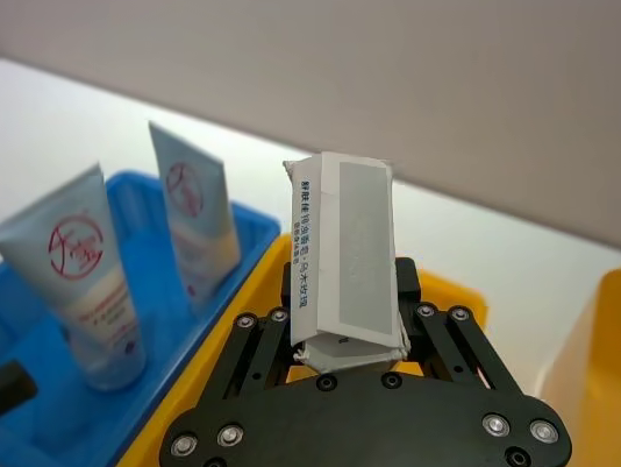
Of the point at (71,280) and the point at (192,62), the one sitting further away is the point at (192,62).
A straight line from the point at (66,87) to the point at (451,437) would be 758 mm long.
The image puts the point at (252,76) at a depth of 597 mm.
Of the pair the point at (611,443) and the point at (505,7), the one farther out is the point at (505,7).
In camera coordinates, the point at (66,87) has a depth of 694 mm.
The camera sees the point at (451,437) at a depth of 106 mm.
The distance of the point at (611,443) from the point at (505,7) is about 373 mm.
